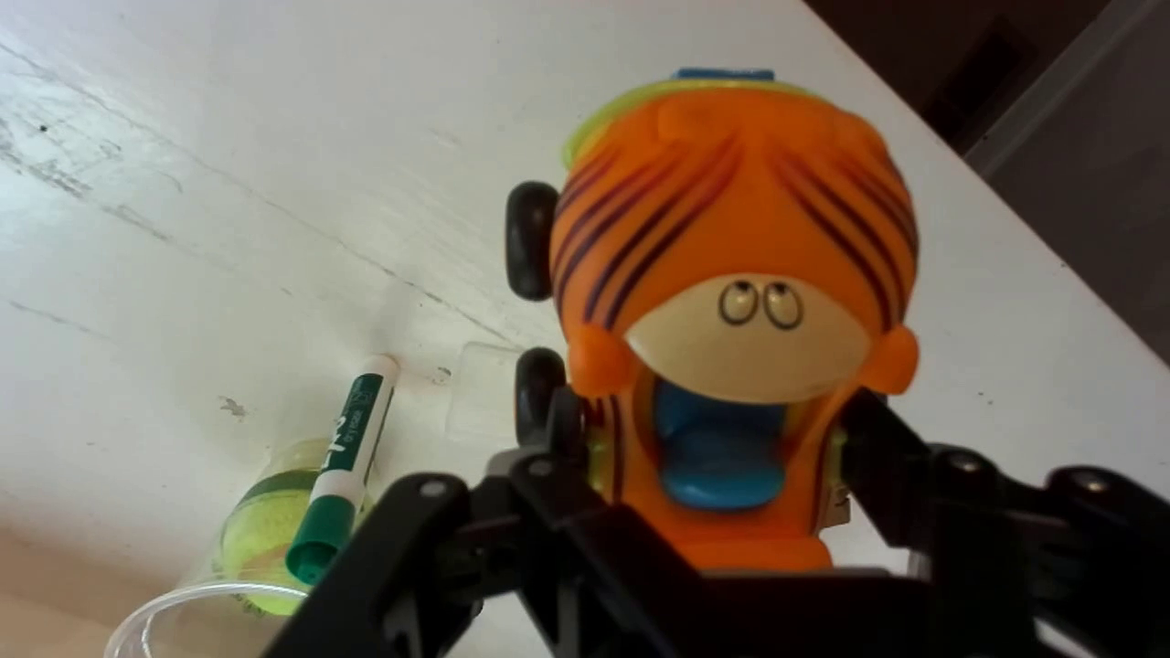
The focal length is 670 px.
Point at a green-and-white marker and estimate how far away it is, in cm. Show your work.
Position in the image: (339, 487)
Edge pixels: (325, 461), (368, 477)
Size in pixels = √((368 - 325)² + (477 - 461)²) = 46 px
Physical size ≈ 1.6 cm
Distance = focal length × physical size / size in pixels = 670 × 1.6 / 46 = 23.3 cm
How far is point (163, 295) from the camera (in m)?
0.279
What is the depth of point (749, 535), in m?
0.141
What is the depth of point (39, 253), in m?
0.266
